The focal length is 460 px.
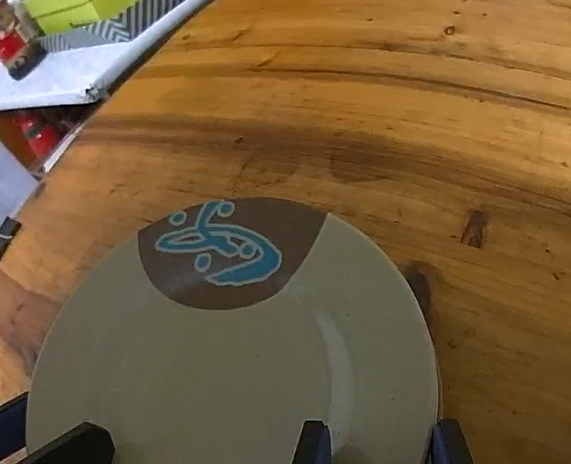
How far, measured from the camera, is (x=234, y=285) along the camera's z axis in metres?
0.163

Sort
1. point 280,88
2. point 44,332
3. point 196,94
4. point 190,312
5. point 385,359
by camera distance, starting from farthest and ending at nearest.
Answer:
point 196,94, point 280,88, point 44,332, point 190,312, point 385,359

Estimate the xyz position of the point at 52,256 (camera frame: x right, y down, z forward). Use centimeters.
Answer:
(-15.5, 1.0, 27.7)

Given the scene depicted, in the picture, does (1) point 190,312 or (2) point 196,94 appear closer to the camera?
(1) point 190,312

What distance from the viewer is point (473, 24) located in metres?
0.270

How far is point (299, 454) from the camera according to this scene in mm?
94

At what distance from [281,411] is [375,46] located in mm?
239

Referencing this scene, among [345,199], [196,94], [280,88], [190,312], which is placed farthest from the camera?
[196,94]

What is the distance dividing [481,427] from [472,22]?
26.0 centimetres

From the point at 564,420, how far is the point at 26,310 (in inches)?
11.49

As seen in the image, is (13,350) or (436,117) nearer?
(436,117)

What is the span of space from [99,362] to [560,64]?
0.276 meters

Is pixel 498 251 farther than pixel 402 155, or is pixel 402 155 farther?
pixel 402 155

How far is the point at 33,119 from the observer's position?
91.0cm

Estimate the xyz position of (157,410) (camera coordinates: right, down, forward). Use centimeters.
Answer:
(-4.6, 5.9, 14.7)

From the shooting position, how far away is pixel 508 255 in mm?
162

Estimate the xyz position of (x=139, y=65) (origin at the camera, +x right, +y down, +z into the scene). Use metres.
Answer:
(-0.172, -0.193, 0.488)

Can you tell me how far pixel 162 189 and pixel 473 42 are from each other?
208mm

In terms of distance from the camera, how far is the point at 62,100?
482 mm

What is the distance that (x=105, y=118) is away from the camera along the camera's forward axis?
1.198ft

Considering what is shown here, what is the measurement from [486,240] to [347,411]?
0.300 ft

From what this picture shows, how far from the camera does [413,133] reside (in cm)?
22.1

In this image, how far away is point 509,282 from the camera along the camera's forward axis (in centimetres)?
15.5
